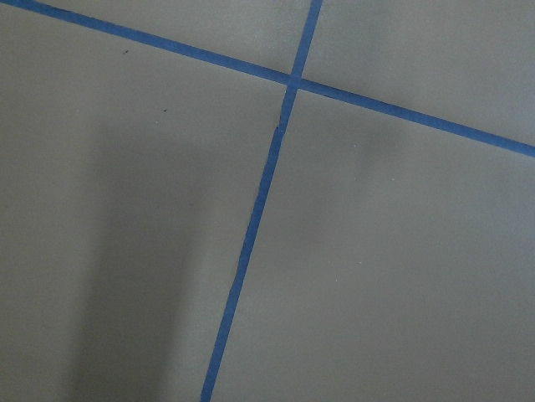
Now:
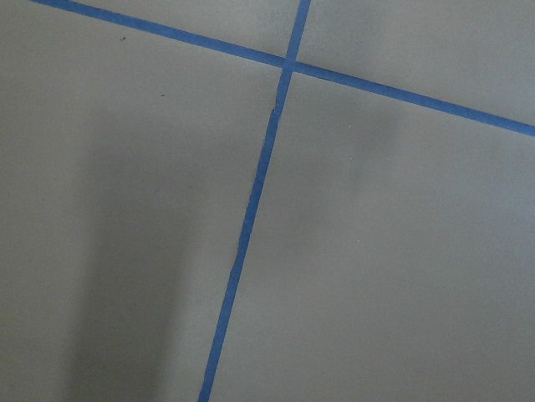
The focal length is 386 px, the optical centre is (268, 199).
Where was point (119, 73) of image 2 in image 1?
[121, 87]
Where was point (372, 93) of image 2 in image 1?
[378, 112]
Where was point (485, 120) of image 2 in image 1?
[492, 141]
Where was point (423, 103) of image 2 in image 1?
[429, 123]
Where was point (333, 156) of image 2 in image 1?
[336, 175]
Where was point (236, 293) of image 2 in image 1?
[236, 312]
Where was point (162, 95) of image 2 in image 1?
[164, 111]
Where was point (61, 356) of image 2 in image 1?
[58, 371]
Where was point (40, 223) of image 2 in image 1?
[39, 237]
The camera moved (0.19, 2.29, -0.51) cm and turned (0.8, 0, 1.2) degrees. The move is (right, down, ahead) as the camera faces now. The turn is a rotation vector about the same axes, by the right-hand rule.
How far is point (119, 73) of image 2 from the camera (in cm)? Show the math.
In image 1: (121, 87)
Lens distortion: small
Corrected for the turn = (121, 87) rotated by (-0.8, 0, -1.2) degrees = (119, 96)
Disparity in y = 96 - 73 = 23 px
Pixels from centre = 96 - 199 = -103 px
Depth = (focal length * move down - pixels from centre * move ahead) / disparity = (386 * 2.29 - (-103) * (-0.51)) / 23 = (883.94 - 52.53) / 23 = 831.41 / 23 = 36.1 cm
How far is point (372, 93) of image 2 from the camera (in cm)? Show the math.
In image 1: (378, 112)
Lens distortion: small
Corrected for the turn = (378, 112) rotated by (-0.8, 0, -1.2) degrees = (376, 115)
Disparity in y = 115 - 93 = 22 px
Pixels from centre = 115 - 199 = -84 px
Depth = (focal length * move down - pixels from centre * move ahead) / disparity = (386 * 2.29 - (-84) * (-0.51)) / 22 = (883.94 - 42.84) / 22 = 841.1 / 22 = 38.2 cm
